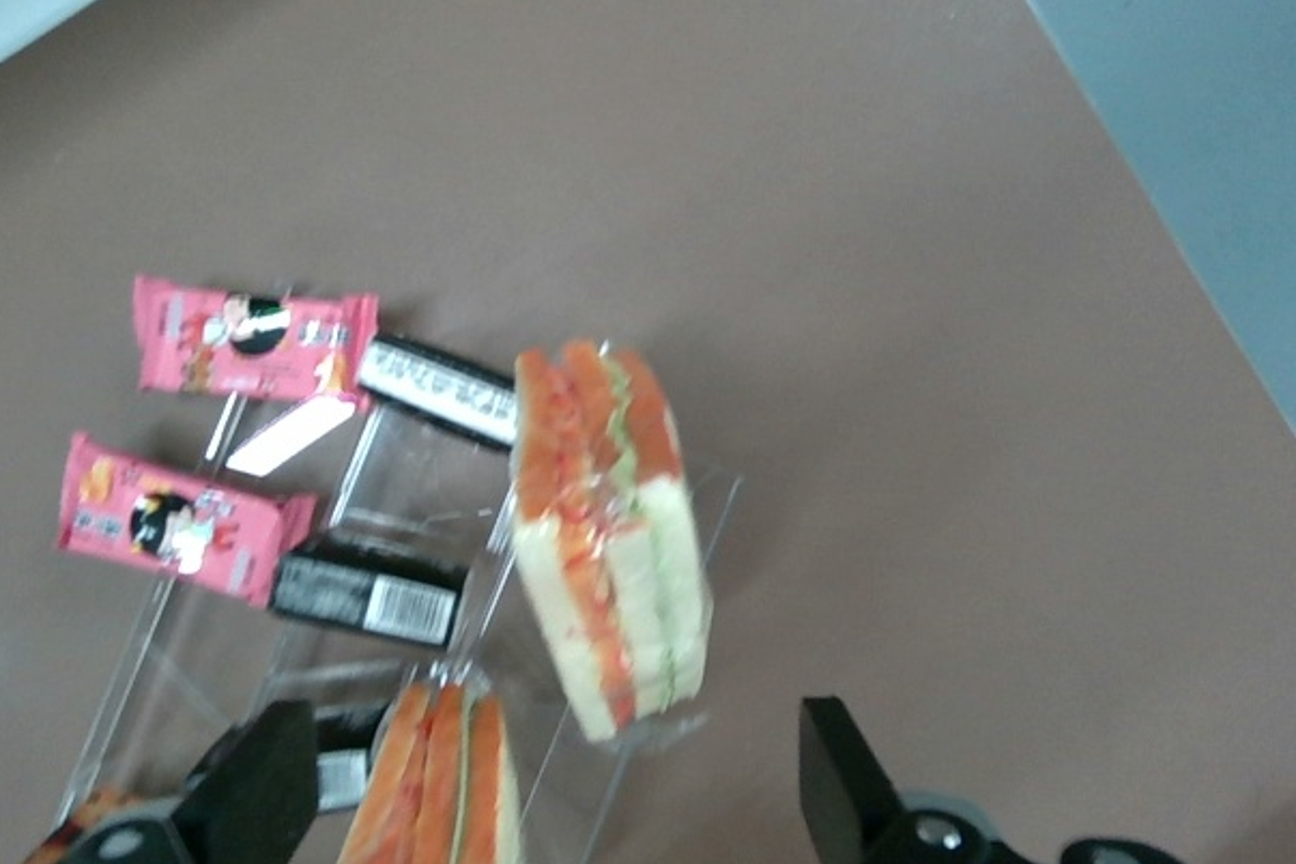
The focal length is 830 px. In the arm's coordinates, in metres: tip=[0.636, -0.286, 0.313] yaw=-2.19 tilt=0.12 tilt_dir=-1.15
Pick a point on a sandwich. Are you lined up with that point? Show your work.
Sandwich: pixel (605, 540)
Going straight down, the gripper lands at: (567, 598)
Offset right in the picture ~ 0.010 m
Offset up in the picture ~ 0.020 m
Picture right, in the arm's axes = (cos(yaw), sin(yaw)) = (cos(-2.19), sin(-2.19)) = (-0.580, -0.814)
Picture up, in the arm's axes = (-sin(yaw), cos(yaw)) = (0.814, -0.580)
Move = offset right * picture right + offset up * picture up = 0.010 * (-0.580, -0.814) + 0.020 * (0.814, -0.580) = (0.010, -0.020) m
New position = tip + move = (0.636, -0.286) + (0.010, -0.020) = (0.646, -0.306) m
Distance to move = sqrt(0.010**2 + (-0.020)**2) = 0.022 m
Lined up (within 0.02 m)? 0.022 >= 0.02, so no
